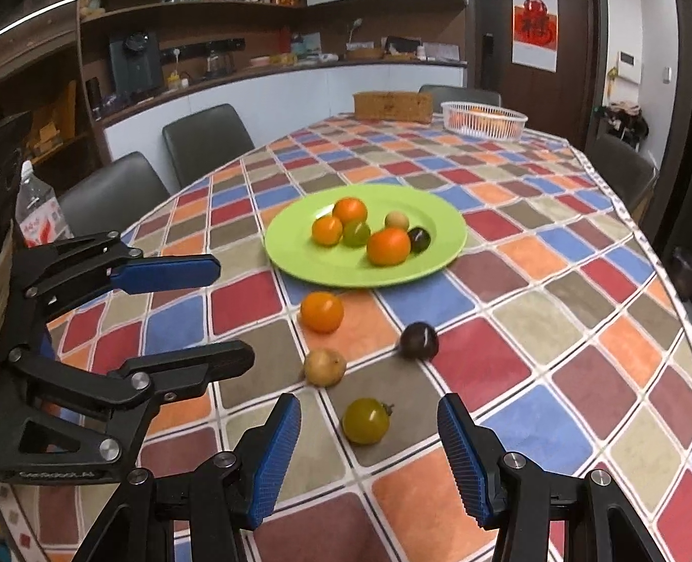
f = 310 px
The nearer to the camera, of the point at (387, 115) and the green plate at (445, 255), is the green plate at (445, 255).
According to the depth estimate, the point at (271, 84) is 137.9 centimeters from the camera.
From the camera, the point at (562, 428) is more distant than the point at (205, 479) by 9.1 centimeters.
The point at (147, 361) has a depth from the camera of 9.7 centimeters.
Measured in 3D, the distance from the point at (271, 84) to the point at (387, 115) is 85.4 centimeters.
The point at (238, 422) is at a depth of 18.9 centimeters.
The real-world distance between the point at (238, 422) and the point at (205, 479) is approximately 13.7 centimeters.
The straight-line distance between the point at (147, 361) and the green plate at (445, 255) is 25.4 centimeters.
